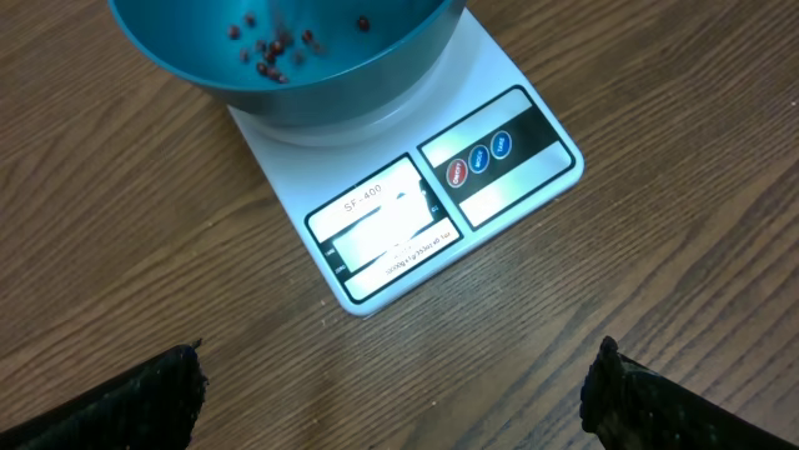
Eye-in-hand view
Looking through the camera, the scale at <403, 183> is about 21.9 cm away.
